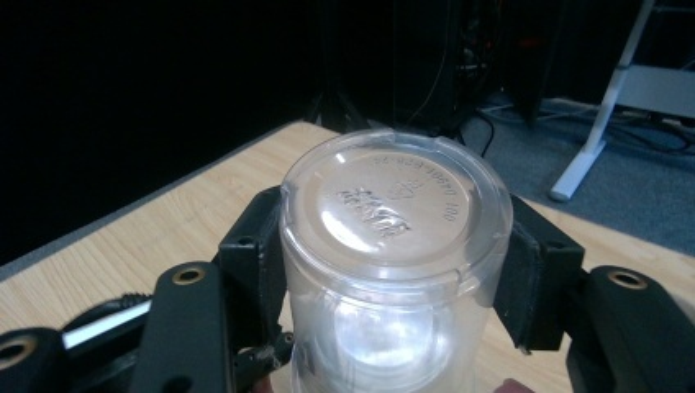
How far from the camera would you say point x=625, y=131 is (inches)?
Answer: In this image, the depth of point x=625, y=131 is roughly 65.9 in.
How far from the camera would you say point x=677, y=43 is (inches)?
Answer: In this image, the depth of point x=677, y=43 is roughly 57.8 in.
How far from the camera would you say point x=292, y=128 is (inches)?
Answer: In this image, the depth of point x=292, y=128 is roughly 24.8 in.
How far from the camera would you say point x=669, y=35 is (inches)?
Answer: In this image, the depth of point x=669, y=35 is roughly 58.0 in.
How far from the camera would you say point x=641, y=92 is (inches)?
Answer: In this image, the depth of point x=641, y=92 is roughly 51.4 in.
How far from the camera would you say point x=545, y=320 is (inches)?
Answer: In this image, the depth of point x=545, y=320 is roughly 2.9 in.
